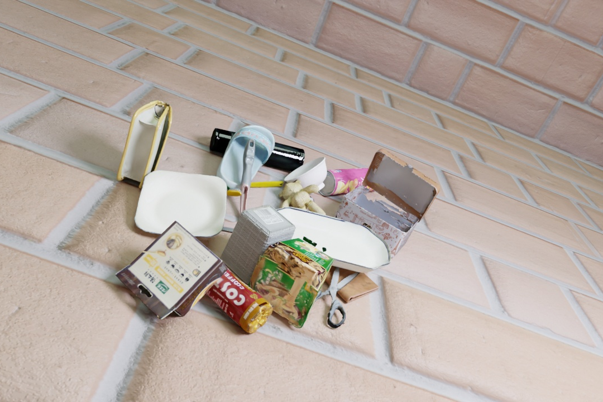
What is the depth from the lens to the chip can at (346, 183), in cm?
139.8
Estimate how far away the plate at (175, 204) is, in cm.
98.4
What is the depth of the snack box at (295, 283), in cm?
89.3
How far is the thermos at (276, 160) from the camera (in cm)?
134.9
